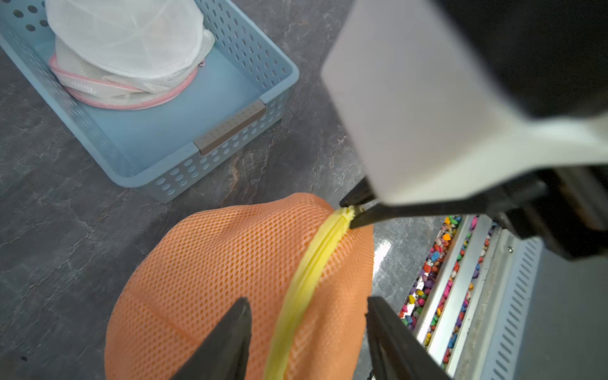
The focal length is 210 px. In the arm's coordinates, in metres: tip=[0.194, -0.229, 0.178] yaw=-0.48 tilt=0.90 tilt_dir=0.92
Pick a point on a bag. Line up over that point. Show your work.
Bag: pixel (214, 269)
Where the gripper would land: (302, 306)
Offset right in the picture ≈ -0.047 m
Offset up in the picture ≈ 0.017 m
Picture right, in the arm's axes = (cos(yaw), sin(yaw)) = (cos(-0.48), sin(-0.48)) = (0.887, -0.462)
Picture up, in the arm's axes = (-sin(yaw), cos(yaw)) = (0.462, 0.887)
Move = offset right × picture right + offset up × picture up = -0.047 × (0.887, -0.462) + 0.017 × (0.462, 0.887) = (-0.034, 0.037) m
Goal = tip + move = (0.194, -0.229) + (-0.034, 0.037) = (0.160, -0.192) m
Length of the move = √((-0.034)² + 0.037²) = 0.050 m
Already lined up (within 0.02 m)? 0.050 ≥ 0.02, so no
